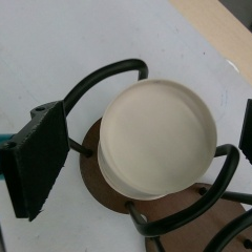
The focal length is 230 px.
From the camera, how far is the cream-white cup at pixel (157,142), in inches? A rough figure will do.
Answer:
4 inches
For my lab report, what is the width of the cream-white cup at pixel (157,142), in inches? A rough figure will do.
Answer:
2 inches
